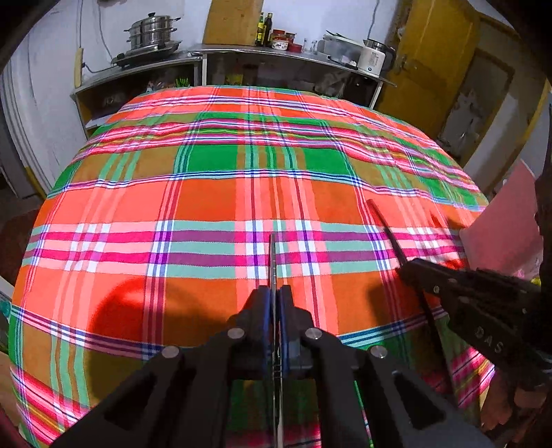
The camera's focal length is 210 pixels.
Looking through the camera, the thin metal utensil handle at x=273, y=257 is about fourteen centimetres away.
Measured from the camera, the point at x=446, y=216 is twenty-one centimetres away.
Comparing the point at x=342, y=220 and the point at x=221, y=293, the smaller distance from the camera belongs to the point at x=221, y=293.
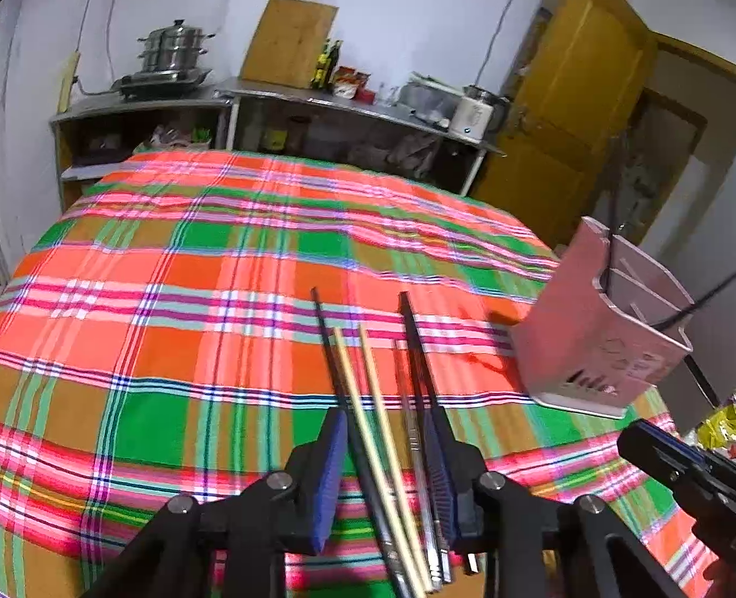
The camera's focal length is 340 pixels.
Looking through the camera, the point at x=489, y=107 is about one hundred fourteen centimetres away.
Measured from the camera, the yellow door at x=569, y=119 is one hundred thirty centimetres away.
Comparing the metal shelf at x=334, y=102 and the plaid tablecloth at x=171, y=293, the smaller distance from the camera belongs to the plaid tablecloth.
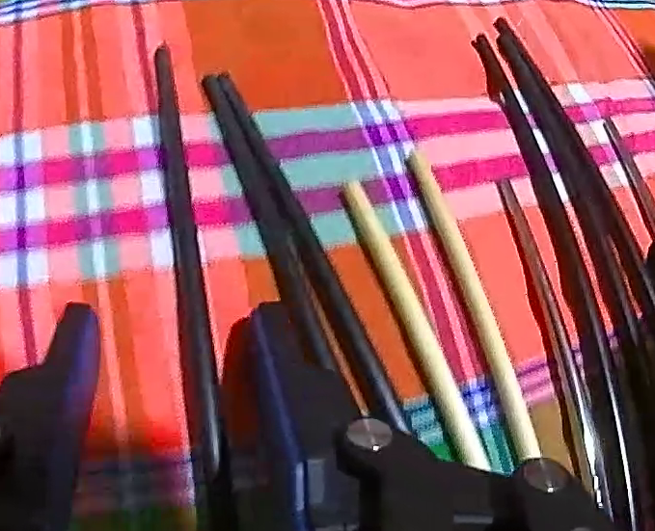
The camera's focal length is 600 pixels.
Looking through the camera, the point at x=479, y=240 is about sixteen centimetres away.
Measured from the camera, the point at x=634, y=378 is fifteen centimetres away.
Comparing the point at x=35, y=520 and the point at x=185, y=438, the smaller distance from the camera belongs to the point at x=35, y=520.
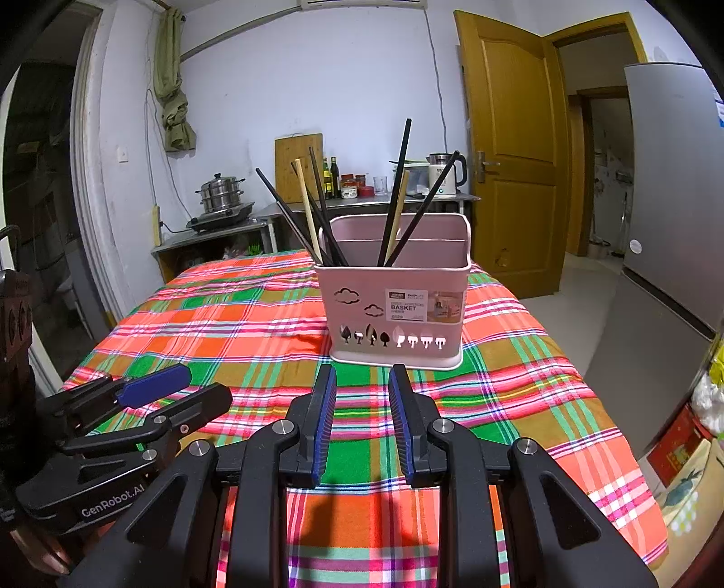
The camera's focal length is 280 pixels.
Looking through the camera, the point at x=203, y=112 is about one hundred thirty-two centimetres away.
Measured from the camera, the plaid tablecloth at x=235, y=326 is thirty-eight centimetres away.
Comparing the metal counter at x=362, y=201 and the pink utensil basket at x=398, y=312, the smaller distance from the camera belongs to the pink utensil basket.
